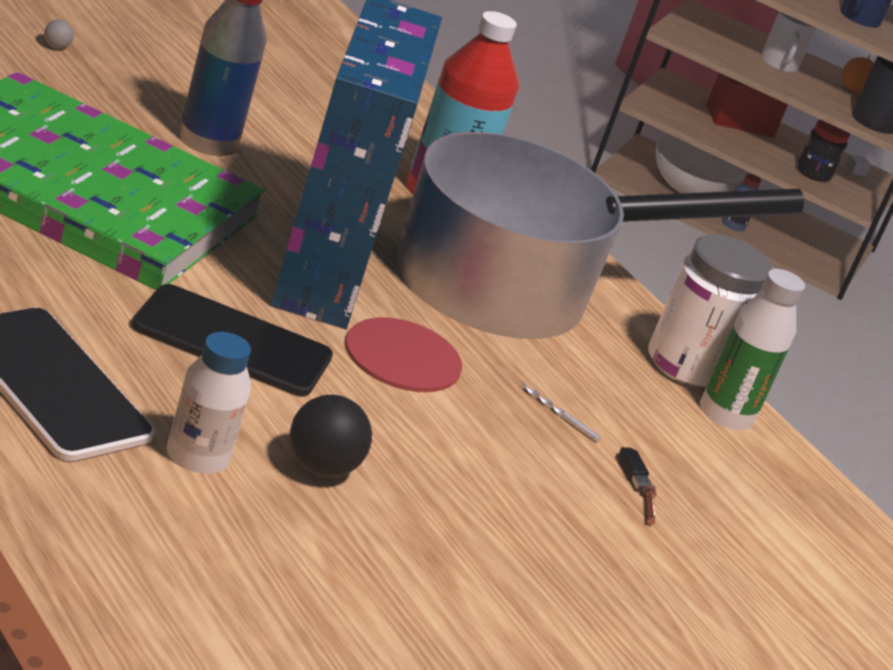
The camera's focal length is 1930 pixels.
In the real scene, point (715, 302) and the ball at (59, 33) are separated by 0.6 metres, point to point.
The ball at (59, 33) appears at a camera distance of 1.7 metres.
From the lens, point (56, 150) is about 1.5 metres away.
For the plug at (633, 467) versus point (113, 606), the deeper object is the plug at (633, 467).
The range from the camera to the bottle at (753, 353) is 1.5 metres.
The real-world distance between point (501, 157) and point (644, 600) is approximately 0.5 metres.
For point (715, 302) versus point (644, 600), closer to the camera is point (644, 600).
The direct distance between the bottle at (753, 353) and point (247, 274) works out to 0.4 metres.
